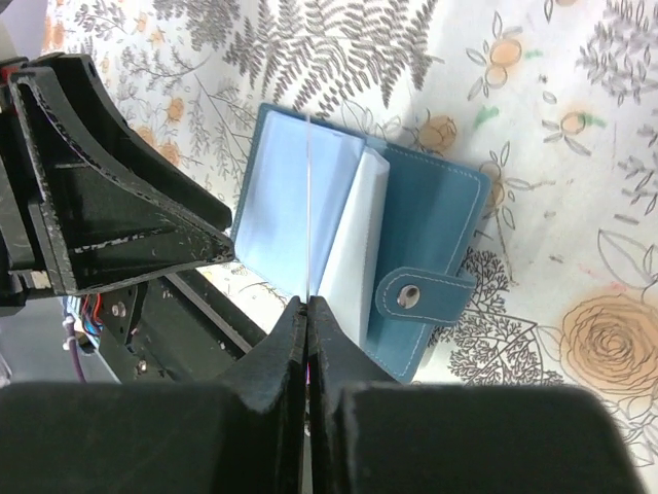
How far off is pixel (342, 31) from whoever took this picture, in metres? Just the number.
0.245
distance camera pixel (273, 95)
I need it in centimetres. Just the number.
27.9
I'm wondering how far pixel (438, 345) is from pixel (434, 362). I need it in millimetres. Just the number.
9
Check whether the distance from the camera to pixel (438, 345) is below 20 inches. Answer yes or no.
yes
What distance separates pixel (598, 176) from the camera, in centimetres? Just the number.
17.6
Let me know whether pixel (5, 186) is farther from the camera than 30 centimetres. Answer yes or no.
no
